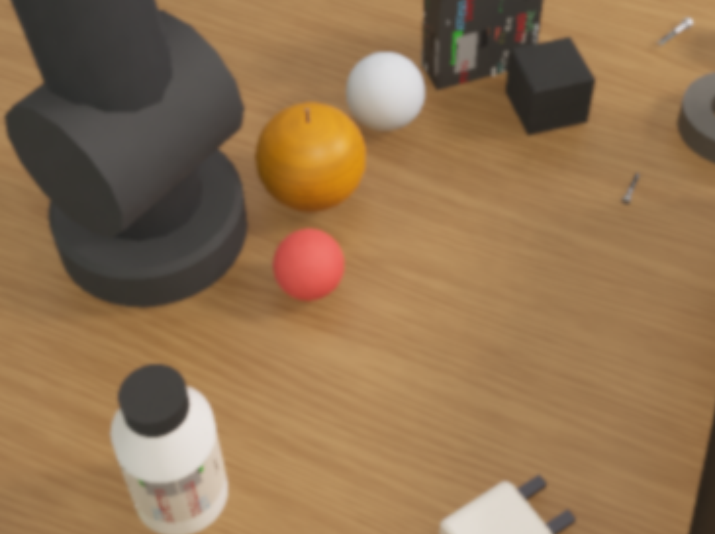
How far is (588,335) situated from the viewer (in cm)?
64.3

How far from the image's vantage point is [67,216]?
2.064 feet

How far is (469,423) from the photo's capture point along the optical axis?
2.007 ft

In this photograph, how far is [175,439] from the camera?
0.521 metres

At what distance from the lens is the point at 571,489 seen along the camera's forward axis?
0.588 m

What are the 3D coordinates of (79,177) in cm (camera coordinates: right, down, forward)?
(-13.9, -4.5, 58.2)

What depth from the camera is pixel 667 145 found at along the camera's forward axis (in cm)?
72.7

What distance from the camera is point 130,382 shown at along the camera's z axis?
1.702 ft

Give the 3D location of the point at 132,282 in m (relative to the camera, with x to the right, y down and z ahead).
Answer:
(-0.122, 0.008, 0.636)

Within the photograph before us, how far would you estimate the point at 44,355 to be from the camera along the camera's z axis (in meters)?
0.642

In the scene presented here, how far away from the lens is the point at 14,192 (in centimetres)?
71.3
